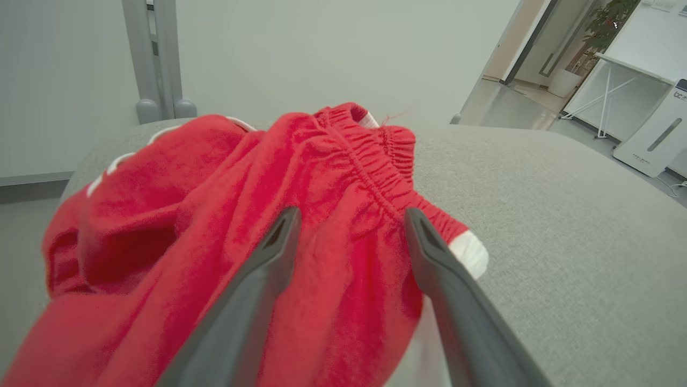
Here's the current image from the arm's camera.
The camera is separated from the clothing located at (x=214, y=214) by 9.7 centimetres.
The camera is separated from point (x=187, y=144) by 12.1 centimetres.
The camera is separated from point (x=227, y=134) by 13.0 centimetres.
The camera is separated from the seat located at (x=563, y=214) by 30.5 centimetres.
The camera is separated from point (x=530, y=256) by 23.0 centimetres.
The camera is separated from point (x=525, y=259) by 22.4 centimetres.
